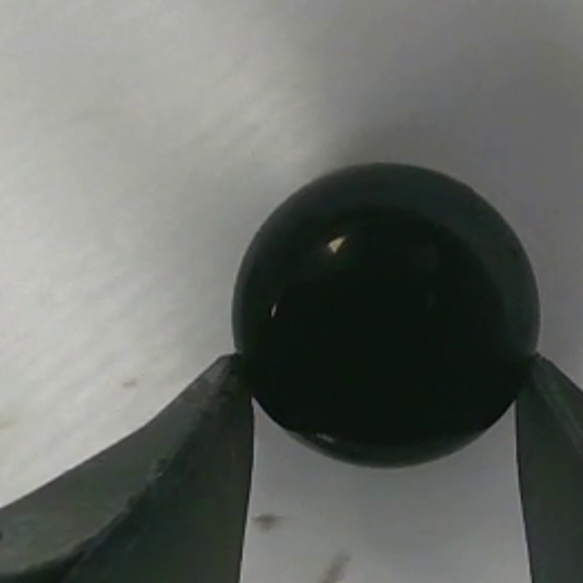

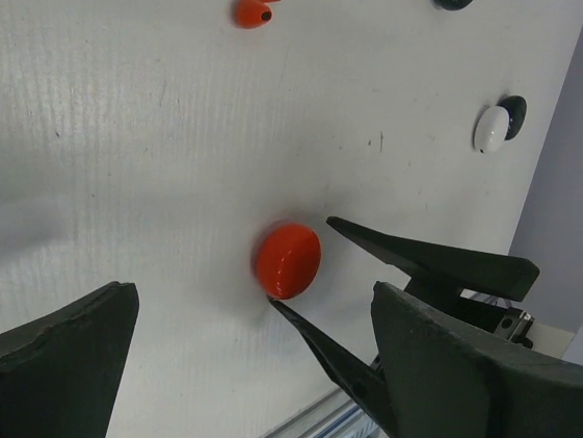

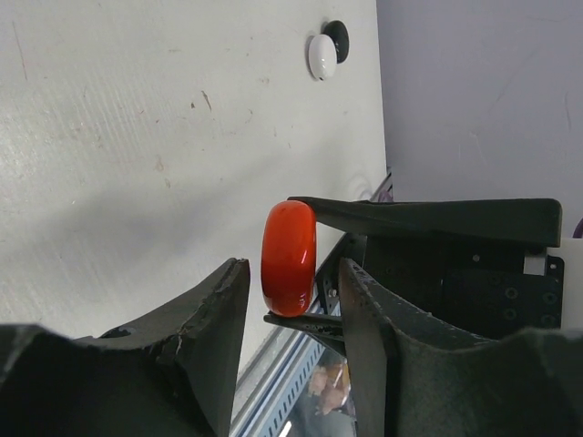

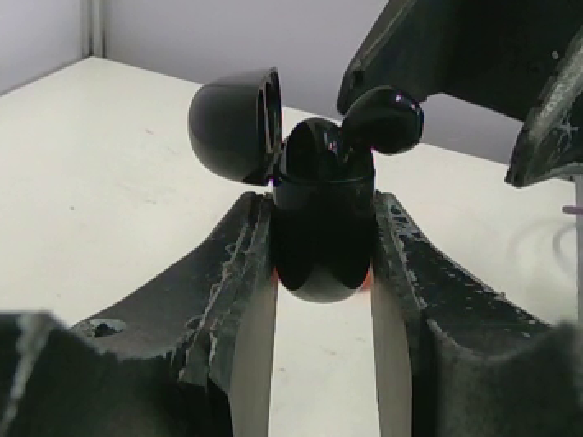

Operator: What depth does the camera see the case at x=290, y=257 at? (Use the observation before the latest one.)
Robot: Somewhere near 138 millimetres.
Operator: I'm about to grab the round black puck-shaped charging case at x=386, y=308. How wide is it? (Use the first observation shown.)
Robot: I'd say 49 millimetres.
